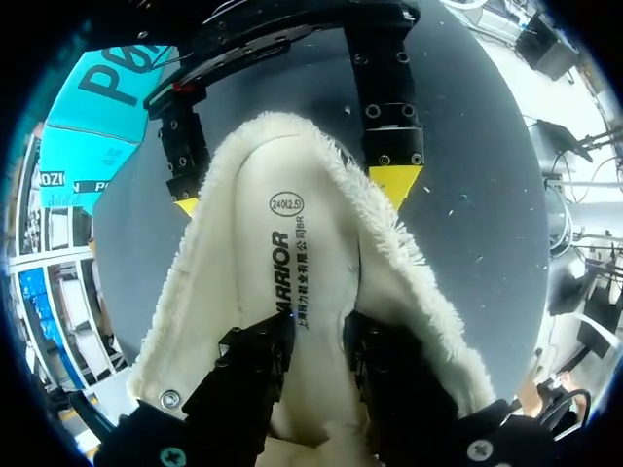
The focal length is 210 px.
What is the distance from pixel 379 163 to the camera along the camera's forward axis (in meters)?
0.06

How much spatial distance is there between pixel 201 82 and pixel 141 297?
9.46 inches

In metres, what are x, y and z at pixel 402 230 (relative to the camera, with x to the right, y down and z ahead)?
(0.048, -0.002, 0.101)

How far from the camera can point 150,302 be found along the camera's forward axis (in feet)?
0.57

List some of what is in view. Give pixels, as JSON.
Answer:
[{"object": "smooth white insole", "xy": [293, 234]}]

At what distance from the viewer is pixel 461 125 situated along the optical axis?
0.09 m

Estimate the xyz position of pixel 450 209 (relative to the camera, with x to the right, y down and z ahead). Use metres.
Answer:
(0.078, -0.014, 0.096)

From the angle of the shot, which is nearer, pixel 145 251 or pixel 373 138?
pixel 373 138

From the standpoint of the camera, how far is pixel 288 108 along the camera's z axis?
0.12 metres

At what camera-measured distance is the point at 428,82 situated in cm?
9.0

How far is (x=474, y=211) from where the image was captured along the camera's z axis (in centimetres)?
9.1

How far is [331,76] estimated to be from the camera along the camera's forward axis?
0.11m

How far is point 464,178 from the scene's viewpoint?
0.09m

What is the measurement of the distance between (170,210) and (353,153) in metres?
0.15

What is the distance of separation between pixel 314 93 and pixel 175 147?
0.09m

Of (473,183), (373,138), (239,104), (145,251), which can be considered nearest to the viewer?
(373,138)

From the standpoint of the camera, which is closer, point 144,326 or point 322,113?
point 322,113

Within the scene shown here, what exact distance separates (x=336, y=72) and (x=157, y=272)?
231 mm
